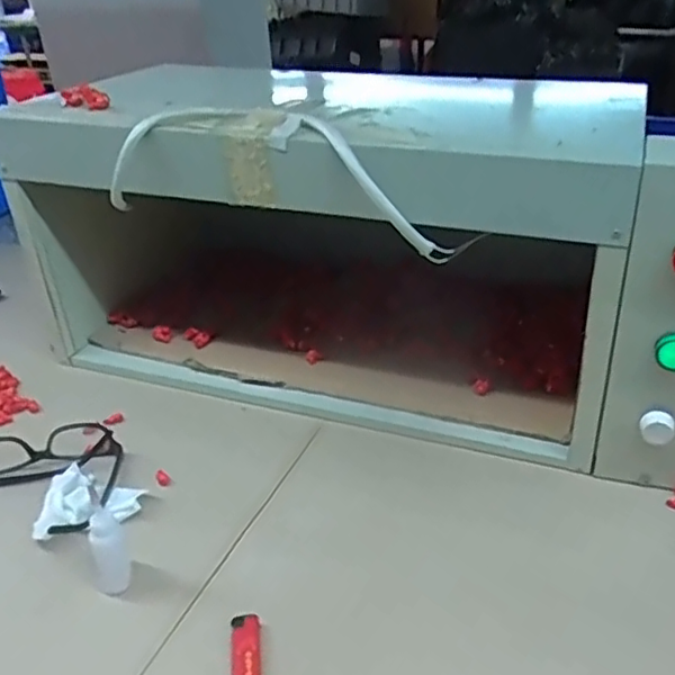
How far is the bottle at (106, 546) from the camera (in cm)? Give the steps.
Endpoints: (92, 484), (116, 595)
Physical size ≈ 8.1 cm
Apparent size = √((116 - 92)² + (595 - 484)²) = 114 px
Focal length ≈ 680 px
Depth = focal length · physical size / apparent size = 680 · 8.1 / 114 = 48.3 cm
